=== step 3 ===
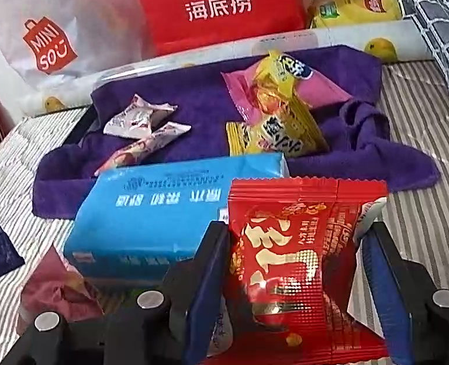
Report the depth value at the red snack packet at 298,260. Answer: 3.7 inches.
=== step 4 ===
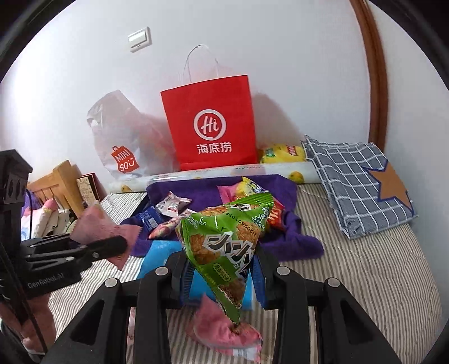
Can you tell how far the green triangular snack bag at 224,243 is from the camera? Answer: 3.7 inches.
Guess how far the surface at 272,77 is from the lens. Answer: 16.5 inches.
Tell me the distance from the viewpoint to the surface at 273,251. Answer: 9.5 inches.
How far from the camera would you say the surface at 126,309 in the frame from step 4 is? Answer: 2.4 inches.
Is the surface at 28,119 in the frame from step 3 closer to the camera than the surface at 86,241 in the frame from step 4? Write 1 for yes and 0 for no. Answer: 0
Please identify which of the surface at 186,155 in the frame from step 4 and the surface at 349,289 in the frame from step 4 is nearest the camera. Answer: The surface at 349,289 in the frame from step 4.
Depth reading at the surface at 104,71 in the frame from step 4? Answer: 16.9 inches.
